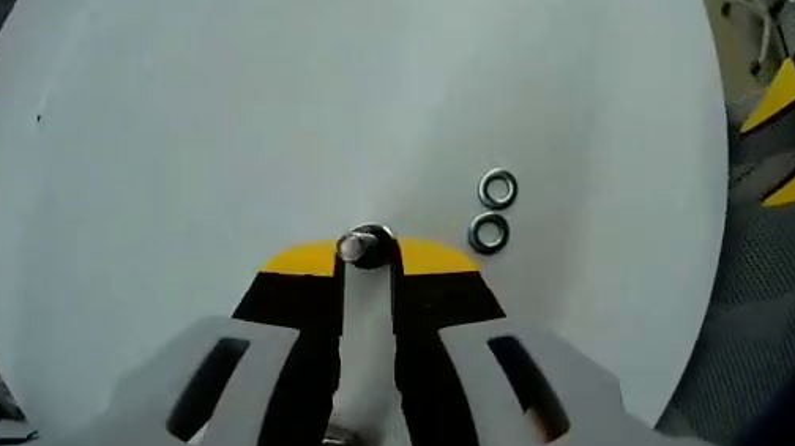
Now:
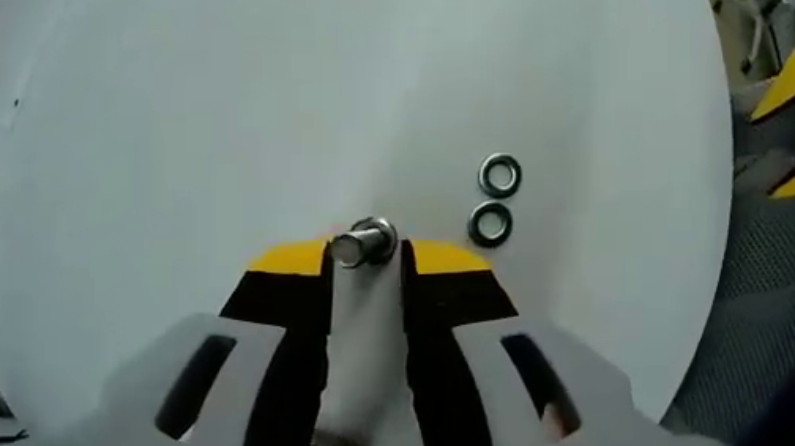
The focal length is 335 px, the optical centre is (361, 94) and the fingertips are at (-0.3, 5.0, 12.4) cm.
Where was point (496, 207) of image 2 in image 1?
[494, 218]
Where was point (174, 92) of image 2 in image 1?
[196, 109]
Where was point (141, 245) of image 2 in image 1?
[161, 251]
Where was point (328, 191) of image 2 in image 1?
[342, 201]
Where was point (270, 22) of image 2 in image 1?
[287, 45]
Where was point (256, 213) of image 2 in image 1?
[274, 220]
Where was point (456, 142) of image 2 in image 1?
[462, 154]
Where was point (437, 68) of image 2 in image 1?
[443, 87]
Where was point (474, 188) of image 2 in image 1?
[474, 200]
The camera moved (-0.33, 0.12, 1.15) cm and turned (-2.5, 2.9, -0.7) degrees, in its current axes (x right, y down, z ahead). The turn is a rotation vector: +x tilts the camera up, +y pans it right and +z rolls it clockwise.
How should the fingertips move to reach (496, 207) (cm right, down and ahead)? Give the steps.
Match in image 1: (494, 218)
Lens distortion: too large to triangulate
Depth by eye ≈ 12.6 cm
Right of the camera ≈ 5.6 cm
Down from the camera ≈ 4.7 cm
Offset = (right, down, depth) − fingertips = (5.6, 4.7, 12.6) − (-0.3, 5.0, 12.4) = (5.9, -0.3, 0.2) cm
Between the fingers? no
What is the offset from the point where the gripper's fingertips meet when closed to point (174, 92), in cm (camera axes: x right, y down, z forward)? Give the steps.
Match in image 1: (196, 109)
Lens distortion: too large to triangulate
Depth by eye ≈ 17.3 cm
Right of the camera ≈ -10.9 cm
Down from the camera ≈ -0.1 cm
Offset = (right, down, depth) − fingertips = (-10.9, -0.1, 17.3) − (-0.3, 5.0, 12.4) = (-10.6, -5.1, 4.9) cm
Between the fingers? no
